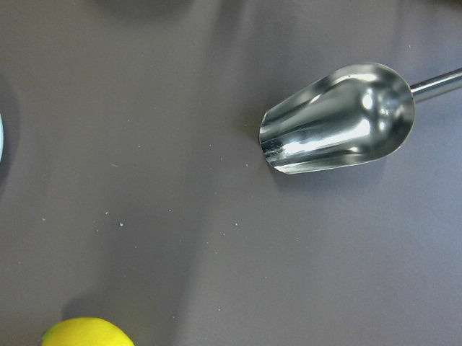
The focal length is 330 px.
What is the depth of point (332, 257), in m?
0.34
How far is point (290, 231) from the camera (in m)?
0.34
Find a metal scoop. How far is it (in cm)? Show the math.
Position in the image: (340, 118)
Opposite edges: (354, 65), (369, 162)
Size in pixels = sqrt((369 - 354)^2 + (162 - 65)^2) = 98 px
True size ≈ 9.5 cm
Depth = focal length * true size / size in pixels = 330 * 9.5 / 98 = 32.0 cm
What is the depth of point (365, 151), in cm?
32.3
